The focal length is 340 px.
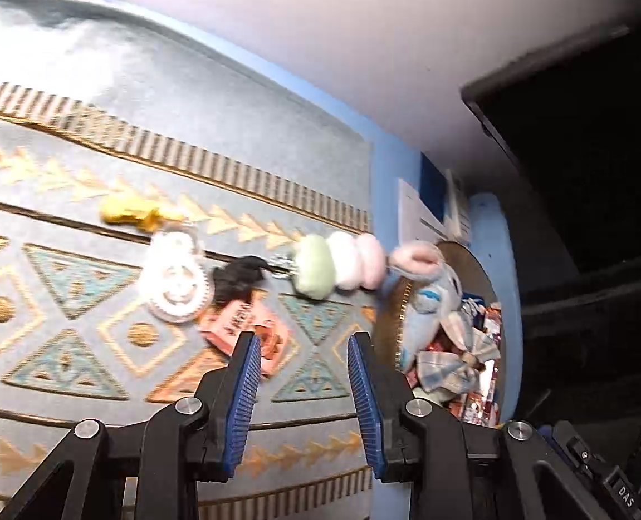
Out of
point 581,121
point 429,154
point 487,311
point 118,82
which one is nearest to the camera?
point 118,82

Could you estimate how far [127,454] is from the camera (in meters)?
0.059

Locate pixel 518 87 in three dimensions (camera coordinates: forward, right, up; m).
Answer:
(0.229, 0.171, 0.146)

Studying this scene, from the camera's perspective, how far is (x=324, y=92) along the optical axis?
37.6 centimetres

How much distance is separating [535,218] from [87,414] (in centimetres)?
85.8

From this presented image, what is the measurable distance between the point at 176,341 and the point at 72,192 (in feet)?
0.397

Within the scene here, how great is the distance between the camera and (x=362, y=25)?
11.15 inches

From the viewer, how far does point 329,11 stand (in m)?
0.266

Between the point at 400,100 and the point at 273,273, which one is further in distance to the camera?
the point at 400,100

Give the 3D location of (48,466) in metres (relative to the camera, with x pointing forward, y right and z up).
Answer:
(0.046, -0.058, -0.045)

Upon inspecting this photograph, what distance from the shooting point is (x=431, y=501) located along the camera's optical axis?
50 millimetres

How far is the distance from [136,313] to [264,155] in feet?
0.568

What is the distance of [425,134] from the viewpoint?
459mm

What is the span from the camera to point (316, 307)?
29.6 centimetres

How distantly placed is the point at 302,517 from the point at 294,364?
142mm

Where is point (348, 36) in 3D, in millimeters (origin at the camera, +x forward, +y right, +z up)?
(298, 31, 229)

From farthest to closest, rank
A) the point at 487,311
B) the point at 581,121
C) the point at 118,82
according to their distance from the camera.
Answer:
the point at 487,311 → the point at 581,121 → the point at 118,82

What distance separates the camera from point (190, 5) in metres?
0.240

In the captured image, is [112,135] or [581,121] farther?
[581,121]

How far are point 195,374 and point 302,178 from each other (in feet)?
0.649

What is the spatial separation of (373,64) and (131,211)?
29.6 centimetres

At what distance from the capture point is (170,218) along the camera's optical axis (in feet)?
0.716

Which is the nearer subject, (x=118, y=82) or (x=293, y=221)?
(x=118, y=82)
